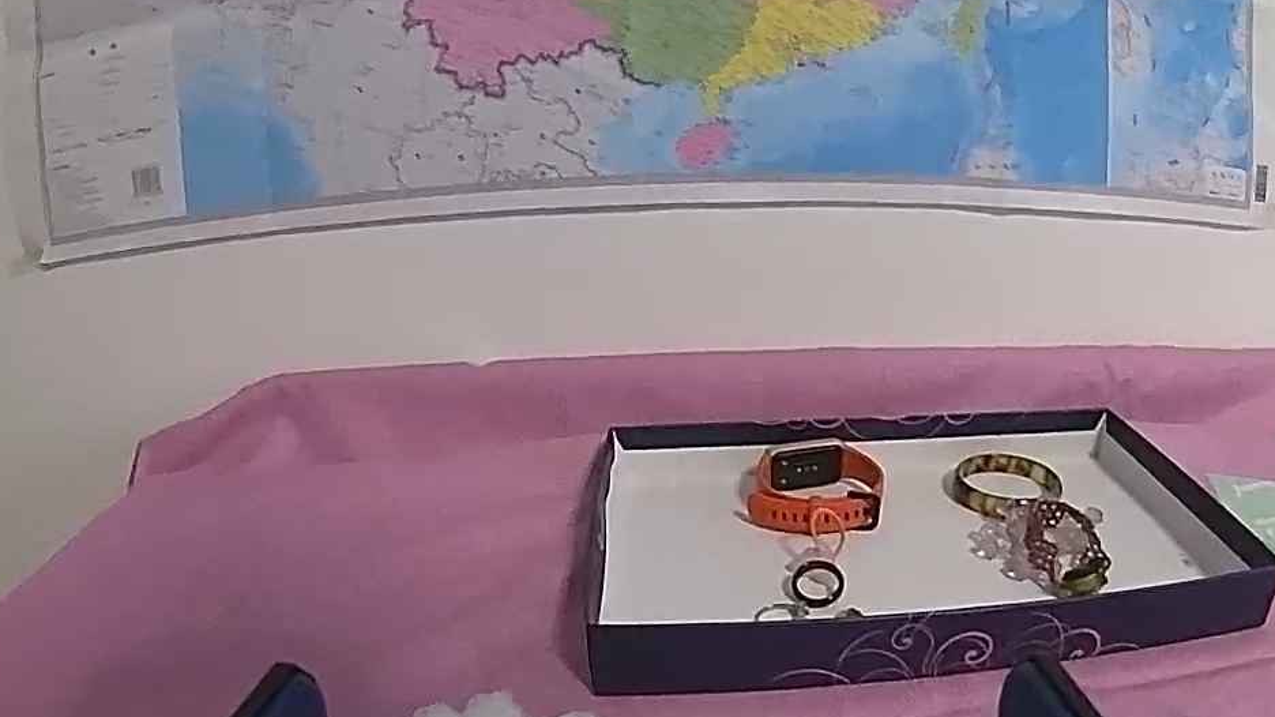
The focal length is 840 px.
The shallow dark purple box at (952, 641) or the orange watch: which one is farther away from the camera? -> The orange watch
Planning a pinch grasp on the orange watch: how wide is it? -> 0.068 meters
